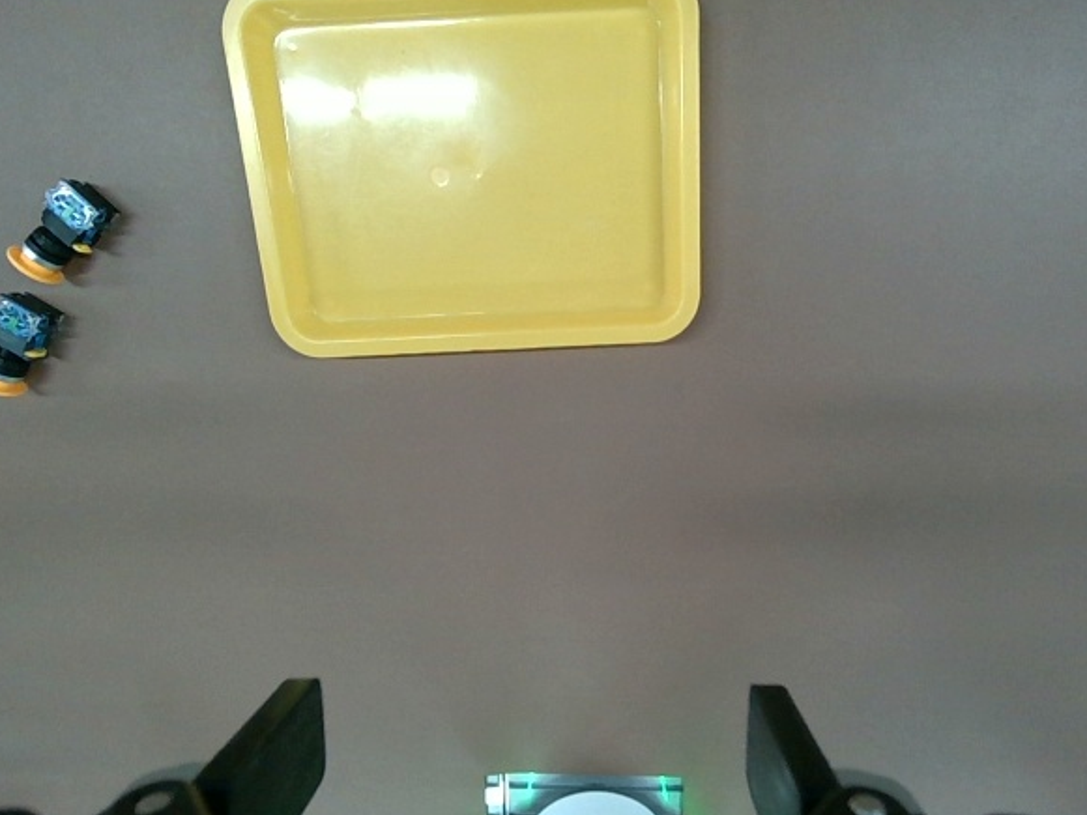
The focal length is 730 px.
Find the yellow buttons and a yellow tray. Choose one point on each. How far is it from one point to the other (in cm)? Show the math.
Yellow buttons: at (17, 337), depth ~ 57.3 cm
Yellow tray: at (474, 329), depth ~ 57.5 cm
Difference across the image ~ 36.6 cm
Depth difference = 57.5 - 57.3 = 0.2 cm
Straight-line distance = sqrt(difference across the image**2 + depth difference**2) = sqrt(36.6**2 + 0.2**2) = 36.6 cm
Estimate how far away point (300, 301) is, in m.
0.58
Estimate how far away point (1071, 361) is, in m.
0.59
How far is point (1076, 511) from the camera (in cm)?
62.6
